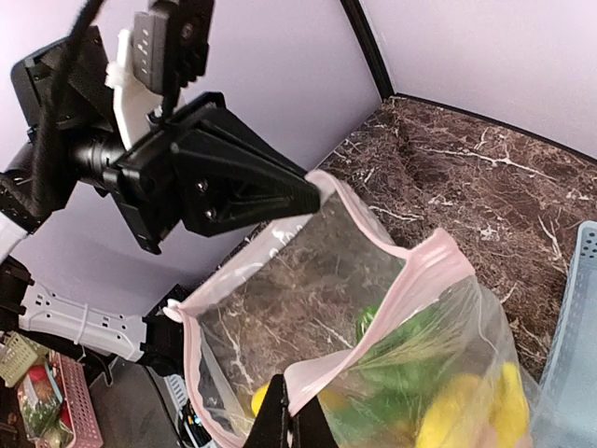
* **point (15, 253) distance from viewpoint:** 456 millimetres
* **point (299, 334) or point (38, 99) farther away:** point (299, 334)
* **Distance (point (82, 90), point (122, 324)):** 360 millimetres
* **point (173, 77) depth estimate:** 133 millimetres
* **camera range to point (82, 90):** 164 millimetres
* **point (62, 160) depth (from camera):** 200 millimetres
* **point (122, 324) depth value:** 413 millimetres
